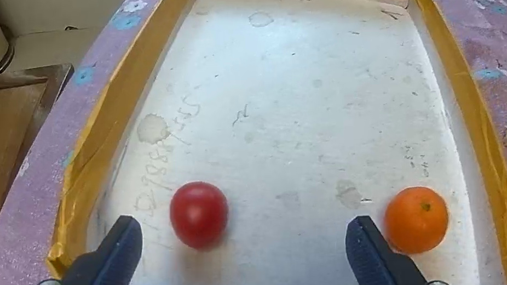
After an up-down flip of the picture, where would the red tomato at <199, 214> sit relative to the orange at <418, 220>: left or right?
left
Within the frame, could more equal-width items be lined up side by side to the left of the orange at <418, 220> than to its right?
yes
